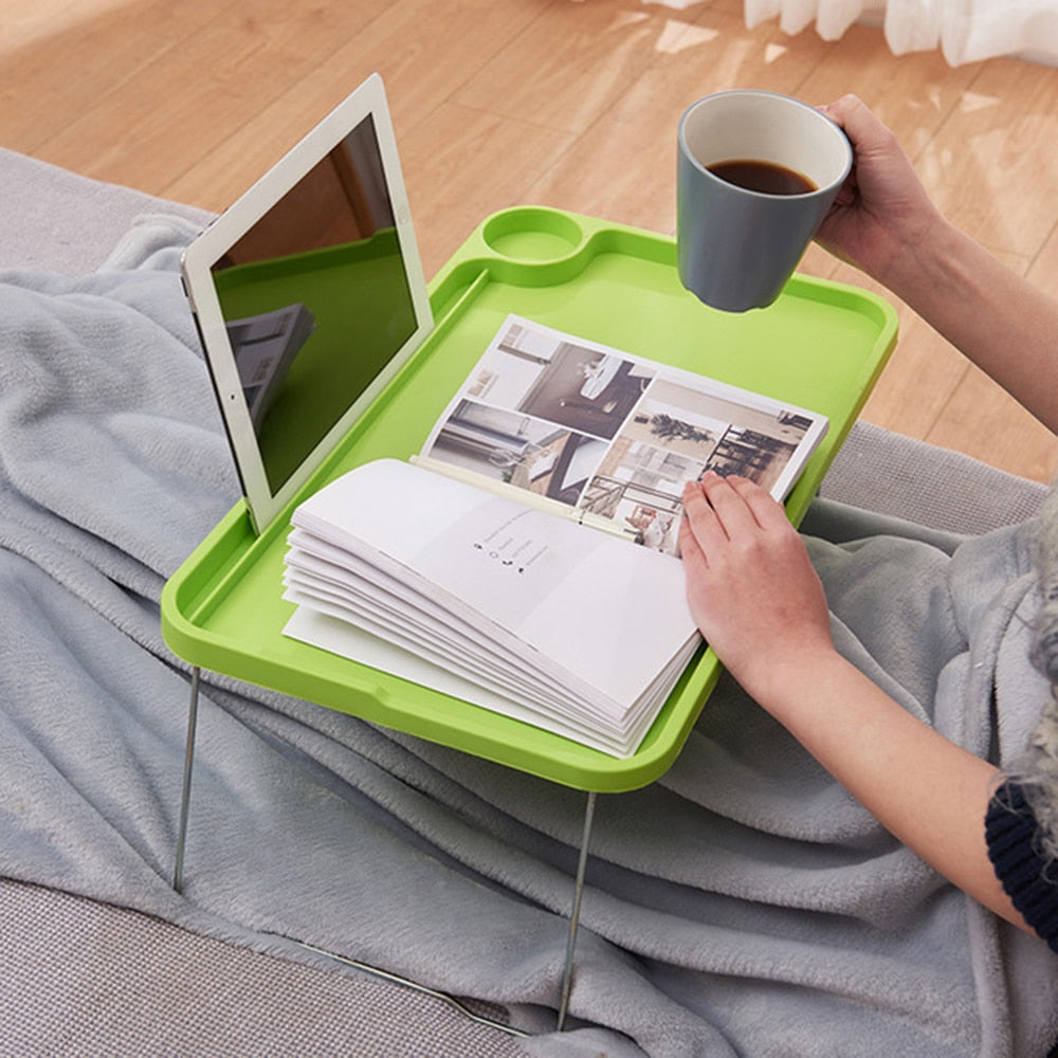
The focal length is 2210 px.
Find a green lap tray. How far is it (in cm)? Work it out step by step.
Pixel: (469, 313)
Edge pixels: (241, 678), (802, 276)
Span in pixels = √((802 − 241)² + (678 − 276)²) = 690 px
True span ≈ 40.1 cm
Distance = focal length × true span ÷ span in pixels = 2210 × 40.1 ÷ 690 = 128.4 cm
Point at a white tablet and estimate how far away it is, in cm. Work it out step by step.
Pixel: (309, 296)
Edge pixels: (255, 528), (376, 74)
Span in pixels = √((376 − 255)² + (528 − 74)²) = 470 px
True span ≈ 25.1 cm
Distance = focal length × true span ÷ span in pixels = 2210 × 25.1 ÷ 470 = 118.0 cm
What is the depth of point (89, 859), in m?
1.208
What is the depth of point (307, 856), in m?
1.224
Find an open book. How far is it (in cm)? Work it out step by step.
Pixel: (539, 536)
Edge pixels: (318, 646), (788, 405)
Span in pixels = √((788 − 318)² + (646 − 405)²) = 528 px
True span ≈ 26.9 cm
Distance = focal length × true span ÷ span in pixels = 2210 × 26.9 ÷ 528 = 112.6 cm
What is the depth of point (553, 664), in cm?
106.9
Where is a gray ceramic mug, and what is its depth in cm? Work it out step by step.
Pixel: (742, 216)
Edge pixels: (718, 307), (780, 95)
Span in pixels = √((780 − 718)² + (307 − 95)²) = 221 px
True span ≈ 11.3 cm
Distance = focal length × true span ÷ span in pixels = 2210 × 11.3 ÷ 221 = 113.0 cm
